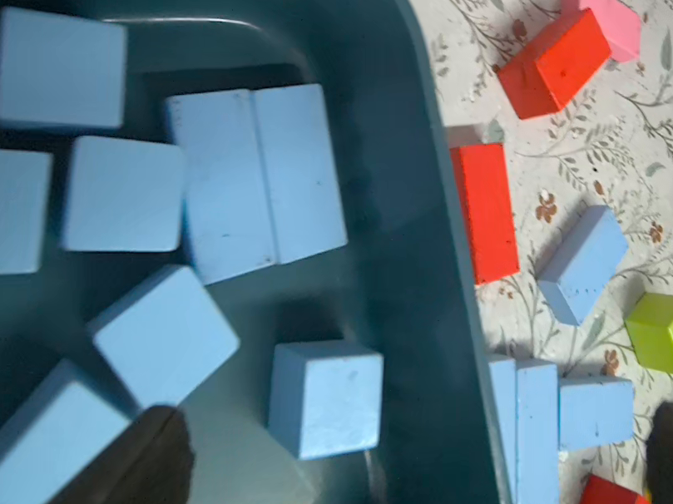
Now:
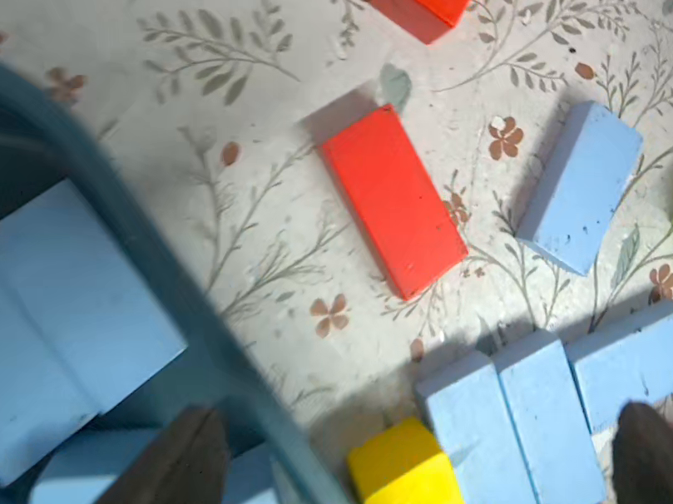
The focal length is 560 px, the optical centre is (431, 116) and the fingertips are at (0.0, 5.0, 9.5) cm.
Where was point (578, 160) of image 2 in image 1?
[592, 242]
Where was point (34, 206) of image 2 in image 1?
[295, 90]
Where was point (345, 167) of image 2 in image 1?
[467, 172]
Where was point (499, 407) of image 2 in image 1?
[511, 398]
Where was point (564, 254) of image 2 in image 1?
[573, 303]
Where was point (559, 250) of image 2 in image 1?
[570, 298]
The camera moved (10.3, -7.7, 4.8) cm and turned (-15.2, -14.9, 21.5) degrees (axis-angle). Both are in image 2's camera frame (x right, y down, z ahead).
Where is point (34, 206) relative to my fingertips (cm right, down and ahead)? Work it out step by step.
Match in image 1: (295, 90)
Lens distortion: small
Without the rotation = (295, 90) rotated by (15.2, 14.9, -21.5) degrees = (410, -32)
Shift in x = 410 - 34 = 376 px
Pixels from centre = 410 - 431 = -21 px
Depth = (focal length · move right - pixels from centre · move ahead) / shift = (560 · 10.3 - (-21) · 4.8) / 376 = (5768 - (-100.8)) / 376 = 5868.8 / 376 = 15.6 cm
Right of the camera = (x - centre x) · depth / focal length = (34 - 431) · 15.6 / 560 = -11.1 cm
Down from the camera = (y - centre y) · depth / focal length = (206 - 116) · 15.6 / 560 = 2.5 cm
Offset = (right, down, depth) - fingertips = (-11.1, 2.5, 15.6) - (0.0, 5.0, 9.5) = (-11.1, -2.5, 6.1) cm
Would the fingertips close on that exact spot? no
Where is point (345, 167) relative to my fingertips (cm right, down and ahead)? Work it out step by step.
Match in image 1: (467, 172)
Lens distortion: small
Without the rotation = (467, 172) rotated by (15.2, 14.9, -21.5) degrees = (609, -23)
Shift in x = 609 - 345 = 264 px
Pixels from centre = 609 - 431 = 178 px
Depth = (focal length · move right - pixels from centre · move ahead) / shift = (560 · 10.3 - 178 · 4.8) / 264 = (5768 - 854.4) / 264 = 4913.6 / 264 = 18.6 cm
Right of the camera = (x - centre x) · depth / focal length = (345 - 431) · 18.6 / 560 = -2.9 cm
Down from the camera = (y - centre y) · depth / focal length = (167 - 116) · 18.6 / 560 = 1.7 cm
Offset = (right, down, depth) - fingertips = (-2.9, 1.7, 18.6) - (0.0, 5.0, 9.5) = (-2.9, -3.3, 9.1) cm
Would the fingertips close on that exact spot? no
